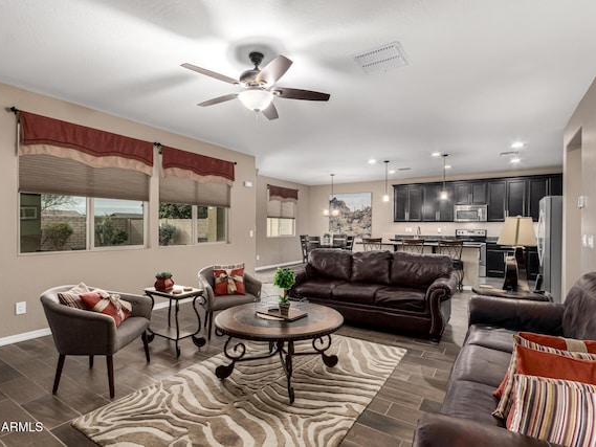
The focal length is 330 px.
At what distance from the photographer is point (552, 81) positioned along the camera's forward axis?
10.3 feet

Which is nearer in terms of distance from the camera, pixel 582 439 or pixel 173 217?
pixel 582 439

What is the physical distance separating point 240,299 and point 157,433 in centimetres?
186

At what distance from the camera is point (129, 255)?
4469 millimetres

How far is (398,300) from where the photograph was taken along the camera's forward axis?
143 inches

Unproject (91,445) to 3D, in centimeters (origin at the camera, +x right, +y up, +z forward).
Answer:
(-115, -124, 184)

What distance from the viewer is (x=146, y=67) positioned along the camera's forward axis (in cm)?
299

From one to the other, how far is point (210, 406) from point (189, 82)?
2.91m

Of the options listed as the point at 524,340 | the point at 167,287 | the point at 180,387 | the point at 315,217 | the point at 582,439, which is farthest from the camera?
the point at 315,217

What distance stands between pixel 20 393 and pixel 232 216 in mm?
3954

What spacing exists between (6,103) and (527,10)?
184 inches

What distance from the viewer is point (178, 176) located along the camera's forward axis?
5.03 metres

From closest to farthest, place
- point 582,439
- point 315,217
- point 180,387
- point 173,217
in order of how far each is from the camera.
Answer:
point 582,439
point 180,387
point 173,217
point 315,217

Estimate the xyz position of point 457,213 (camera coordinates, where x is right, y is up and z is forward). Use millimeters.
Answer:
(4140, 272, 8370)

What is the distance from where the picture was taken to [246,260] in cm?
632

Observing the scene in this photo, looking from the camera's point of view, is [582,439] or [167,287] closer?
[582,439]

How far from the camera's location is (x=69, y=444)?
6.07ft

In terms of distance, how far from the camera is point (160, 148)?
4804mm

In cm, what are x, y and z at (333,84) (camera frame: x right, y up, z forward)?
(36, 140, 327)

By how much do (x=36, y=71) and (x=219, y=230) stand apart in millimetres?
3438

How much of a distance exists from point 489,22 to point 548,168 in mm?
6820

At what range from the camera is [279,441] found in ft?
6.08

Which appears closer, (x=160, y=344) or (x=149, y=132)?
(x=160, y=344)
